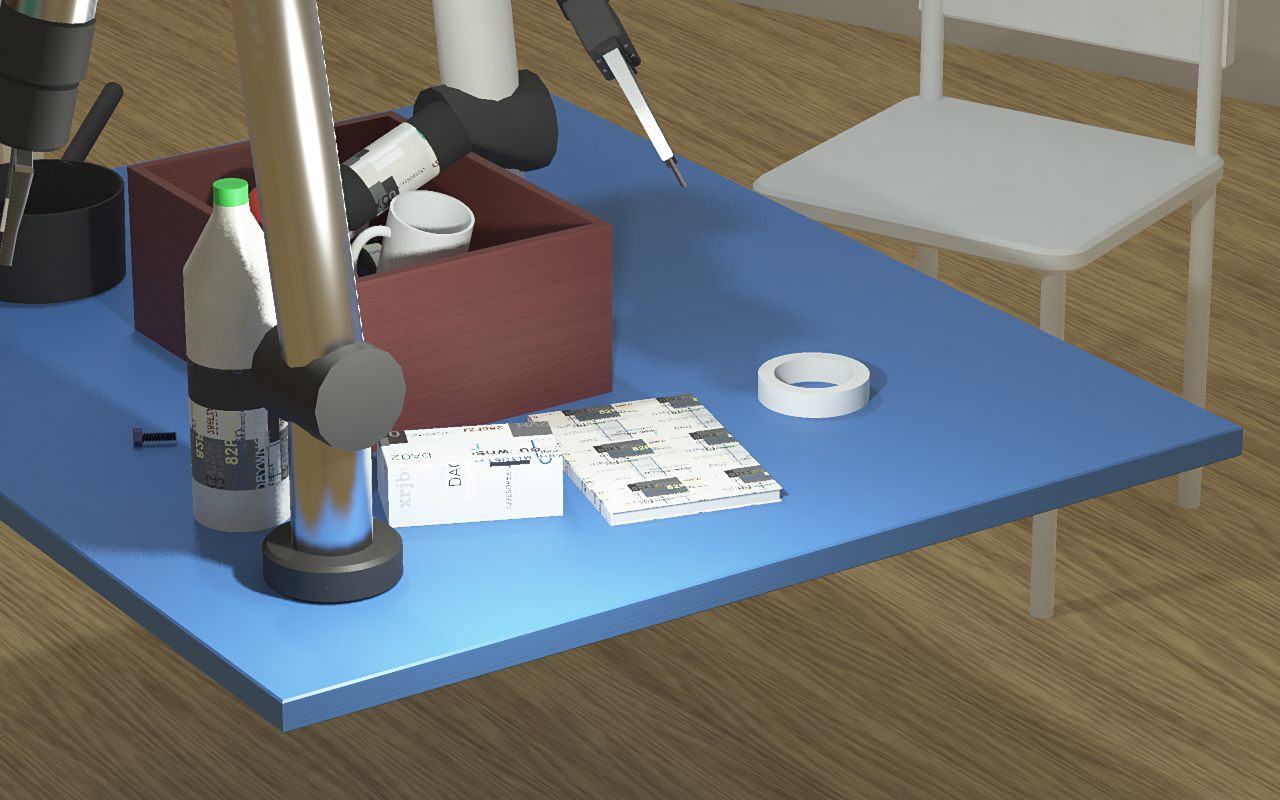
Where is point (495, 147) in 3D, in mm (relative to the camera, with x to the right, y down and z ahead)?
(-145, -254, 4472)

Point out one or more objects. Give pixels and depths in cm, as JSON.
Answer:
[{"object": "pot", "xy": [69, 222], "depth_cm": 442.7}, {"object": "book", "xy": [656, 460], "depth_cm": 405.1}]

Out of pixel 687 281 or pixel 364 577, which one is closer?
pixel 364 577

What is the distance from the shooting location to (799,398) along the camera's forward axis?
13.688 ft

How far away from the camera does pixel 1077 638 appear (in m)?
5.154

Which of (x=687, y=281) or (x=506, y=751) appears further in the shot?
(x=506, y=751)

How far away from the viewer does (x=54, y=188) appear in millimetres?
4579

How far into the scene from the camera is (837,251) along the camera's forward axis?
4.589 metres

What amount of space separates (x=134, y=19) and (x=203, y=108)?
48.5 cm

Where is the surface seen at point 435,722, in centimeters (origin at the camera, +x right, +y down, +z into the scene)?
(-22.8, 35.9, 495.5)

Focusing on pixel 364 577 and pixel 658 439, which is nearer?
pixel 364 577

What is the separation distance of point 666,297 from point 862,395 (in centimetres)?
34.2

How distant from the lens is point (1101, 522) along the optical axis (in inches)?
214.94

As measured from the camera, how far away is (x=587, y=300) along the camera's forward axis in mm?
4185

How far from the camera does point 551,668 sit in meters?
5.082

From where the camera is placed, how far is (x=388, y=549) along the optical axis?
381.6 cm

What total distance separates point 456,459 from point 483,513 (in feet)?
0.181

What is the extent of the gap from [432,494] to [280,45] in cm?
51.0
